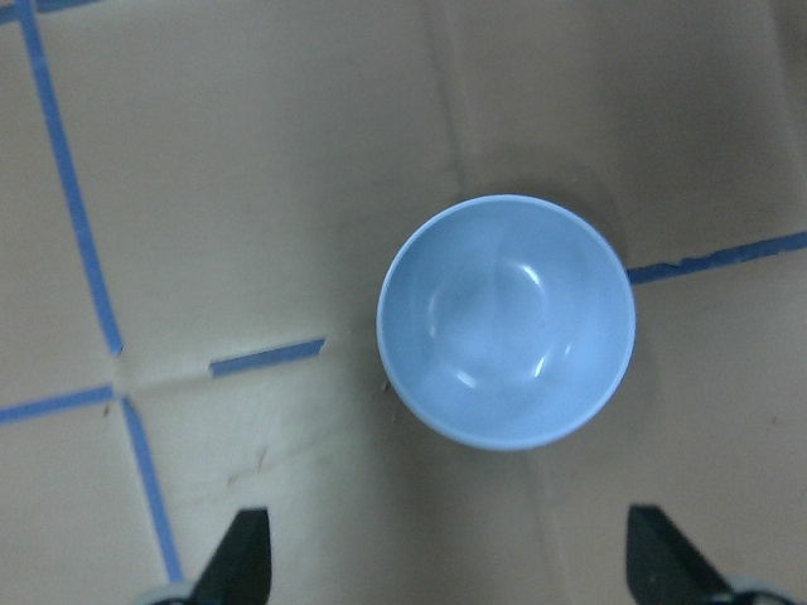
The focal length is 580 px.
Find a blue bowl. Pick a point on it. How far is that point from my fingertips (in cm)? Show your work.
Where the fingertips would meet: at (452, 514), depth ≈ 16.0 cm
Blue bowl: at (506, 322), depth ≈ 35.1 cm
Ahead = object depth - fingertip depth = 35.1 - 16.0 = 19.1 cm
Right of the fingertips ≈ 4.7 cm
Down from the fingertips ≈ -4.6 cm
Straight-line distance = √(ahead² + right² + down²) = √(19.1² + 4.7² + (-4.6)²) = 20.2 cm
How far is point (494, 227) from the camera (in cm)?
32.3
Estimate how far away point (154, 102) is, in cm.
35.2
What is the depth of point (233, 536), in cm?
12.9
